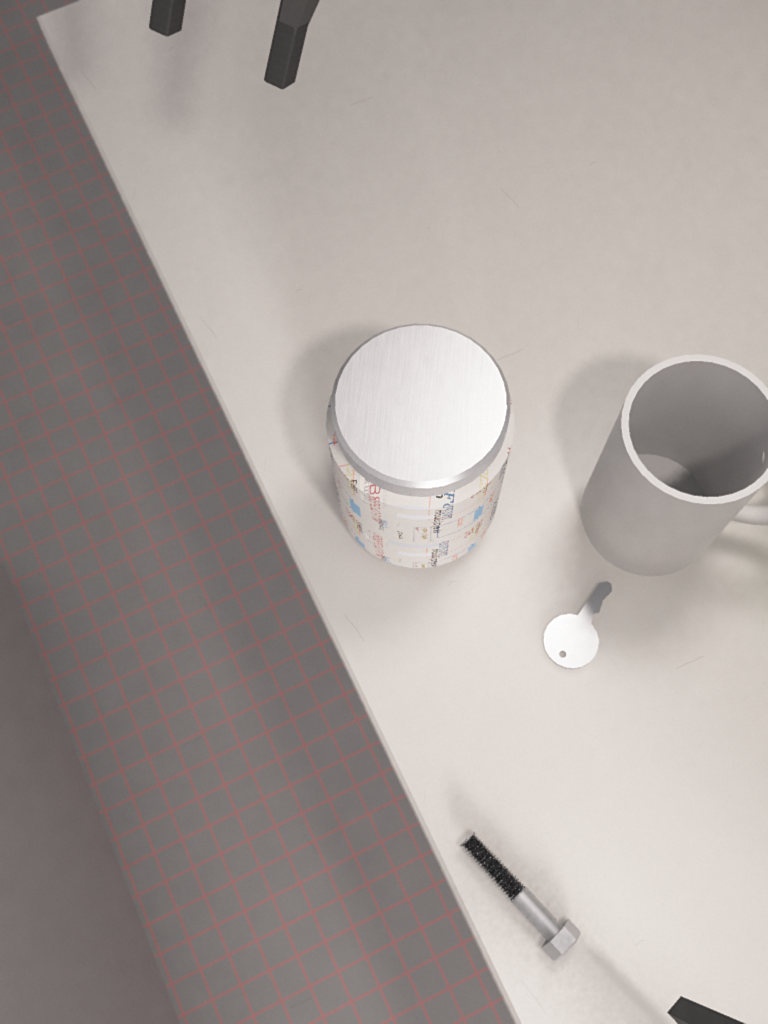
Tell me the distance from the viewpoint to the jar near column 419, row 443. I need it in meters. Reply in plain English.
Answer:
Judging by eye, the jar near column 419, row 443 is 0.447 m from the camera.
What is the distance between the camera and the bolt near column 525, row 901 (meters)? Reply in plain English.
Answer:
In camera coordinates, the bolt near column 525, row 901 has a depth of 0.486 m.
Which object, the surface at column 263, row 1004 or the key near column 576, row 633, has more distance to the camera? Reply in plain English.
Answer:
Between the surface at column 263, row 1004 and the key near column 576, row 633, the greater distance from the camera belongs to the surface at column 263, row 1004.
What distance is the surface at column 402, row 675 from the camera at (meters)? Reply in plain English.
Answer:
In this image, the depth of the surface at column 402, row 675 is roughly 0.533 m.
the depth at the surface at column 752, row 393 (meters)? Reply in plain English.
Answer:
Along the camera's viewing axis, the surface at column 752, row 393 is 0.465 m out.
